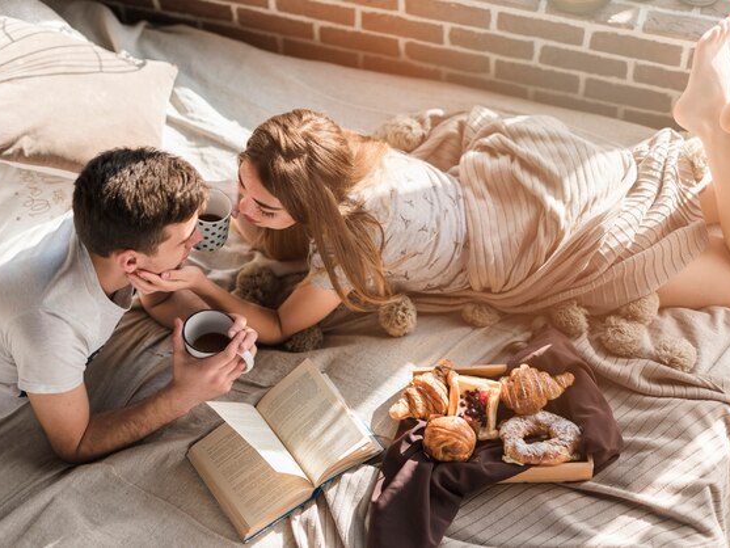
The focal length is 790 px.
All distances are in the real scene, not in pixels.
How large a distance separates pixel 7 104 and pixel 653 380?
1.67 meters

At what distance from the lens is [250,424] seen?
165cm

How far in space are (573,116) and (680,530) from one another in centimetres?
123

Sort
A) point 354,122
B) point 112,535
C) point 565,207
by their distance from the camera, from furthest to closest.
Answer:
point 354,122, point 565,207, point 112,535

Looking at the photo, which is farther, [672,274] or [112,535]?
[672,274]

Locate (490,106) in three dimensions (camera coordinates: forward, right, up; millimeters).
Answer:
(2311, 368, 489)

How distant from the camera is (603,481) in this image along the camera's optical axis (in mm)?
1603

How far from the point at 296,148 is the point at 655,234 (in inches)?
34.3

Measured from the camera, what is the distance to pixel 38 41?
6.98 feet

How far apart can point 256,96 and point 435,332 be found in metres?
0.97

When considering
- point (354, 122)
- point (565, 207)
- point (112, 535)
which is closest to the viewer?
point (112, 535)

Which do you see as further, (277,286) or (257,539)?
(277,286)

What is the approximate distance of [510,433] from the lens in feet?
5.27

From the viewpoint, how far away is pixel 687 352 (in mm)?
1728

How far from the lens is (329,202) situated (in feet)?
5.15

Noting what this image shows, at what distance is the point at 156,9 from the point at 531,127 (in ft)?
4.87

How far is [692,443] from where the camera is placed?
5.29 ft

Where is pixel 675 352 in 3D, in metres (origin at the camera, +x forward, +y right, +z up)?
(1.73, 0.68, -0.17)

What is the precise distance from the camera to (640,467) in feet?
5.25

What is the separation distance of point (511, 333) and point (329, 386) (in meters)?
0.46

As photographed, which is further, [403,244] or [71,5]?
[71,5]

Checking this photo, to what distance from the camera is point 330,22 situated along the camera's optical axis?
2563 millimetres

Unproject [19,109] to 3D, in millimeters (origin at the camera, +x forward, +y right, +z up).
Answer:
(1968, -854, 406)
